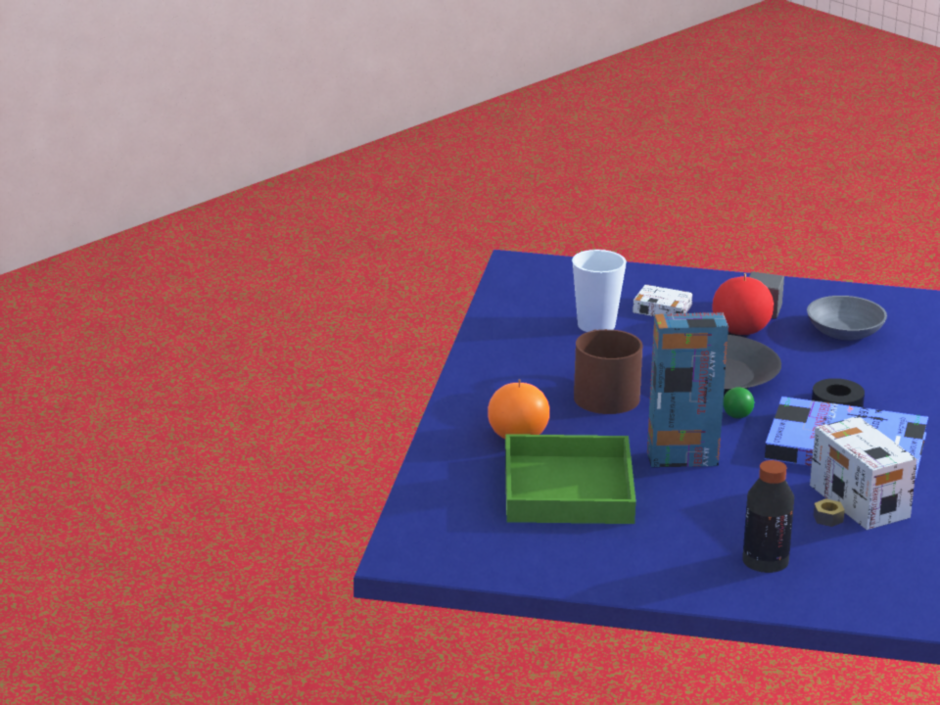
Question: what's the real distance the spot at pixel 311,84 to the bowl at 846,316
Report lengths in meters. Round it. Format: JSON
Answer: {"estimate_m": 2.7}

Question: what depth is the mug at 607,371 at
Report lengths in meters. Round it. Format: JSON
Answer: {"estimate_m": 3.2}

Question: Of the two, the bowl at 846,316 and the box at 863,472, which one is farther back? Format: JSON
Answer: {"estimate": "bowl"}

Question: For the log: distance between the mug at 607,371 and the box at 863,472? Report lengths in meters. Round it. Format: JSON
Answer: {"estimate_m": 0.4}

